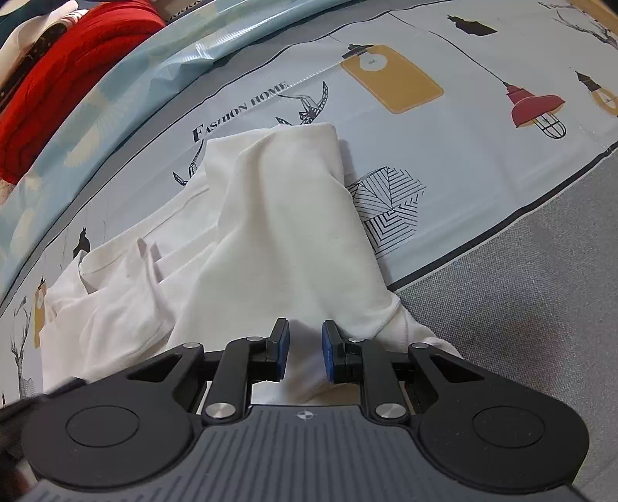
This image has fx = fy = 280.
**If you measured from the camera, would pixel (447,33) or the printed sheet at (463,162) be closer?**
The printed sheet at (463,162)

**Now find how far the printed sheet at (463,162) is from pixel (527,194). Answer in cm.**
About 5.4 centimeters

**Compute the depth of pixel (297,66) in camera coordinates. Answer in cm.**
About 29.0 centimeters

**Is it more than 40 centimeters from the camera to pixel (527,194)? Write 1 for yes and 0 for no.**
0

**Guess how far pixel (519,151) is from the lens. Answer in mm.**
About 167 millimeters

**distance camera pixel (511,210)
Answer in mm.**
About 158 millimeters

